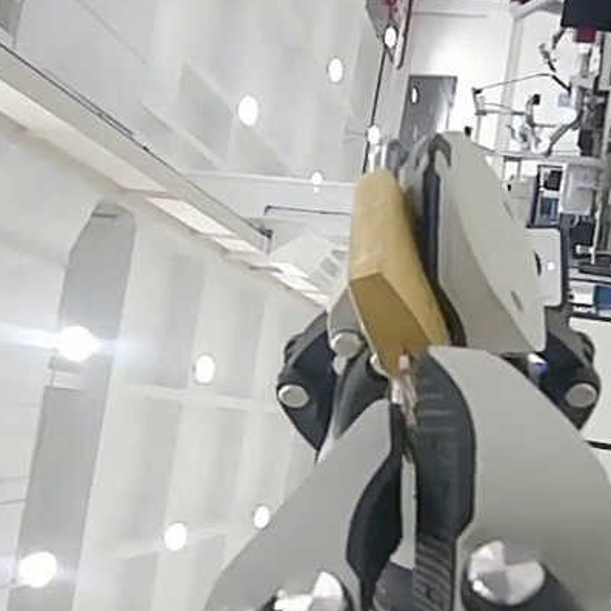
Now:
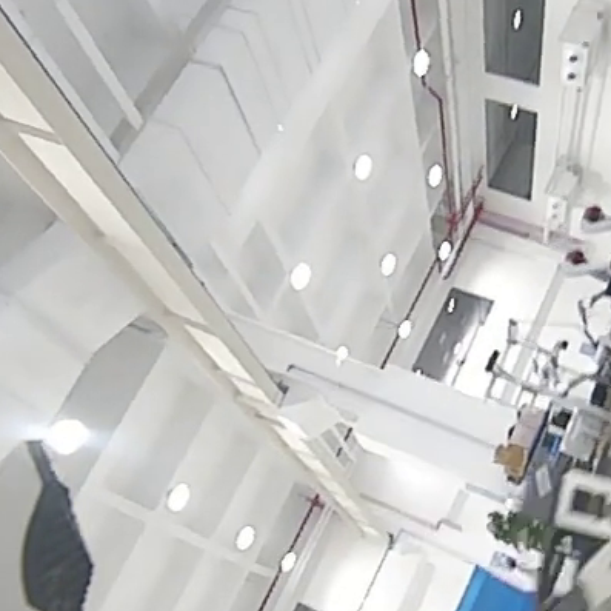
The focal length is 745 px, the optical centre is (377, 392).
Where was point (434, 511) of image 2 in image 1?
hidden
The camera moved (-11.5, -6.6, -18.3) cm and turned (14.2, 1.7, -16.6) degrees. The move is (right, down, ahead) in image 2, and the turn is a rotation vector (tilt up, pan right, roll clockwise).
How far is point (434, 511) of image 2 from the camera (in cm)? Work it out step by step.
In image 1: hidden, so can't triangulate
Estimated depth ≈ 632.3 cm
